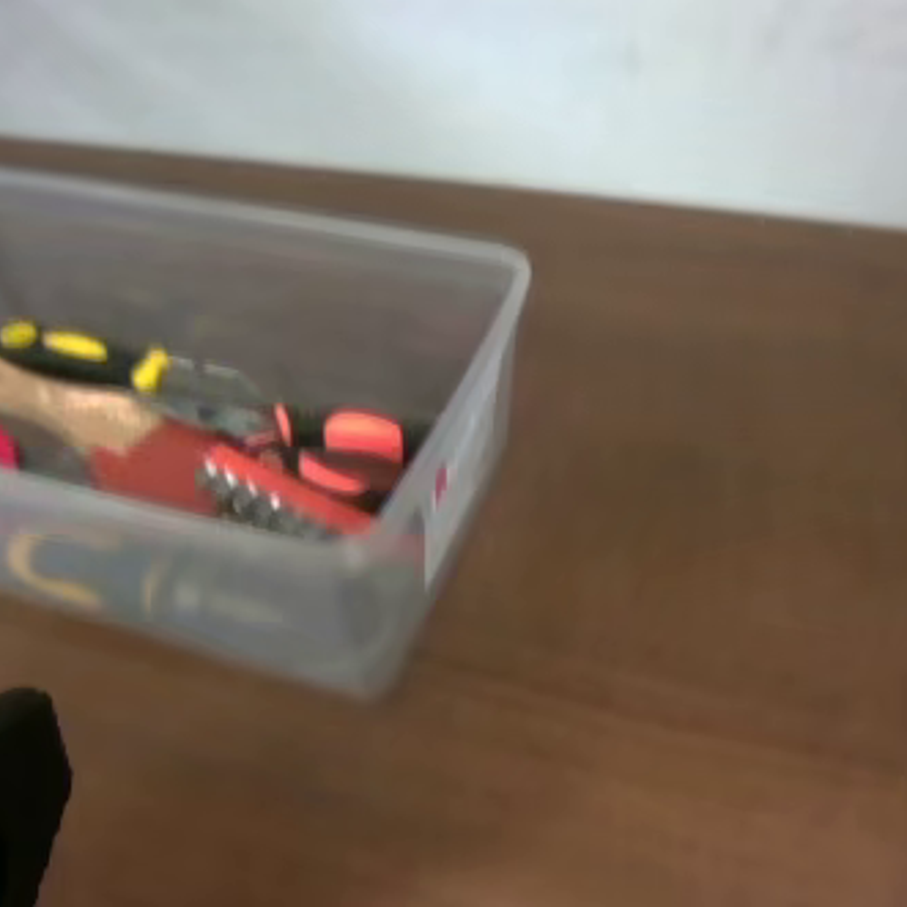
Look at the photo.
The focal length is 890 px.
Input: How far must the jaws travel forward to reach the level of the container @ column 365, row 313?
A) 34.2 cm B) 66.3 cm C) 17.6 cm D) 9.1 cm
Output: A
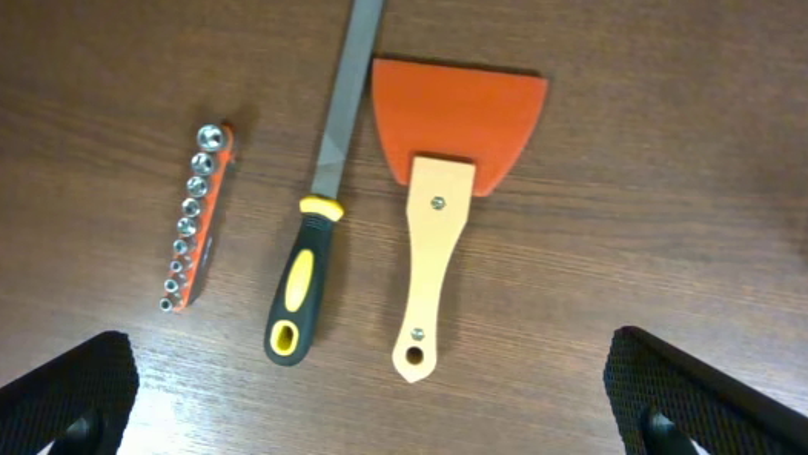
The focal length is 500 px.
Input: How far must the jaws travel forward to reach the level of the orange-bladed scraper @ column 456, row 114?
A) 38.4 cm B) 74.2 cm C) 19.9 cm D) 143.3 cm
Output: C
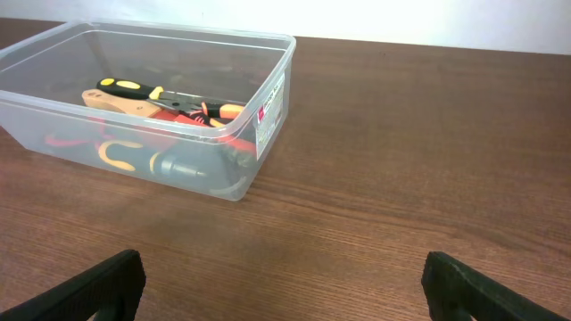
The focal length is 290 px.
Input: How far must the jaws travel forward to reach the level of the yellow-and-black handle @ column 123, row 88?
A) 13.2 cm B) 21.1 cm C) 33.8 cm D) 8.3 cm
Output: C
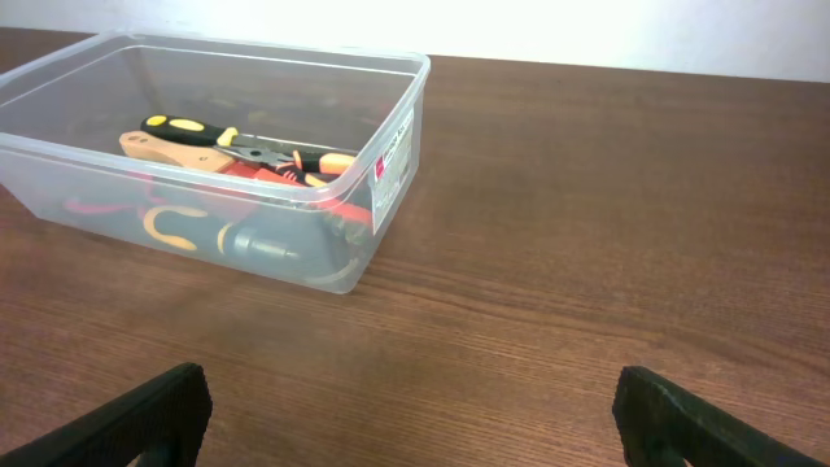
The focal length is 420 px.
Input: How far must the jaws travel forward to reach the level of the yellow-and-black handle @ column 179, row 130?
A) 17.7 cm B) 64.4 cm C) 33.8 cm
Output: C
